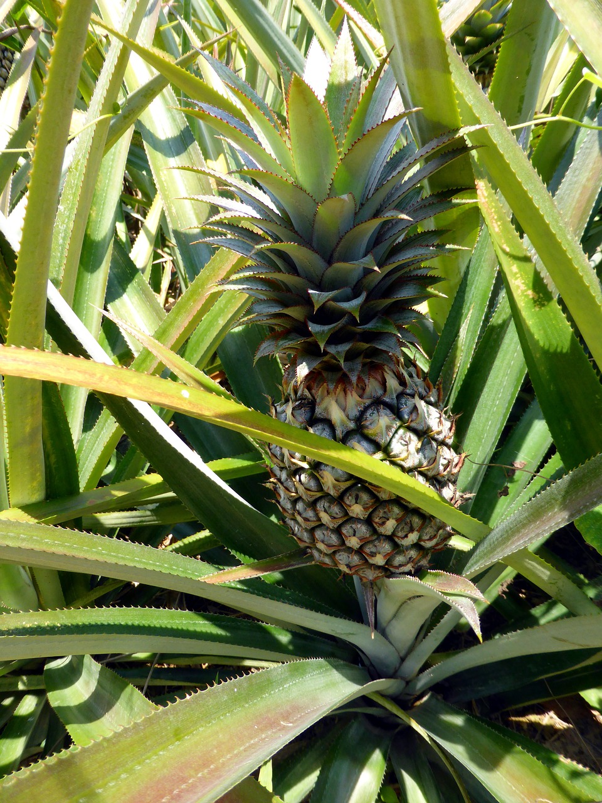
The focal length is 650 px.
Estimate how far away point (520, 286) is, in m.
0.448
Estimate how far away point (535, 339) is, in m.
0.447
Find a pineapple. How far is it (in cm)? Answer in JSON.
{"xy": [342, 303], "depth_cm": 40.0}
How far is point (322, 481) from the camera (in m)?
0.435
